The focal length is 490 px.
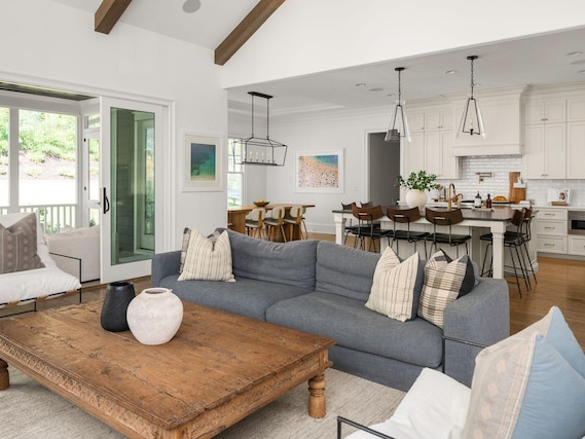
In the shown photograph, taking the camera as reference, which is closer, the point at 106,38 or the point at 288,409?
the point at 288,409

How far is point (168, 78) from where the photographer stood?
19.7ft

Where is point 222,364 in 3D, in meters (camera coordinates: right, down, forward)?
(-0.31, 0.63, 2.12)

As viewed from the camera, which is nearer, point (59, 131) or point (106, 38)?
point (106, 38)

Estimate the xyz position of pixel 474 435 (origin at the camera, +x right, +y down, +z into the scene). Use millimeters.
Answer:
(442, 524, 1188)

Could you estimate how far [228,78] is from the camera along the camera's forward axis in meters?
6.68

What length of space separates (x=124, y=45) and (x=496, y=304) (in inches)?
189

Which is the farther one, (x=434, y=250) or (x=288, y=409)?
(x=434, y=250)

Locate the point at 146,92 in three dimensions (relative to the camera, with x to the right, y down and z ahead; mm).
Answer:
(-1742, -1520, 5762)

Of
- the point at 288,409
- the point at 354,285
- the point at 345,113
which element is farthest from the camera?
the point at 345,113

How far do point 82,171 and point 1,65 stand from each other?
438cm

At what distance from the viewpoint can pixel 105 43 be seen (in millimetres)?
5327

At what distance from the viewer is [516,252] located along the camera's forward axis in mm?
5953

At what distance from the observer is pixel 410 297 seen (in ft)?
9.22

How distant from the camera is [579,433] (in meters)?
1.13

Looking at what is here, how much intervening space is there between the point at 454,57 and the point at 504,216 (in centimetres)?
201

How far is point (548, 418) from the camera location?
1.08 m

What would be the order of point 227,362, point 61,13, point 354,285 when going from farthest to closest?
point 61,13 → point 354,285 → point 227,362

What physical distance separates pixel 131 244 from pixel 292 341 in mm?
3952

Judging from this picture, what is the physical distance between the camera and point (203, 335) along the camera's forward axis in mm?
2494

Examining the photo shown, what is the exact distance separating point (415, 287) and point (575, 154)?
5994 mm

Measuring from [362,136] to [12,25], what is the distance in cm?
709

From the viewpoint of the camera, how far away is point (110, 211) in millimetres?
5537
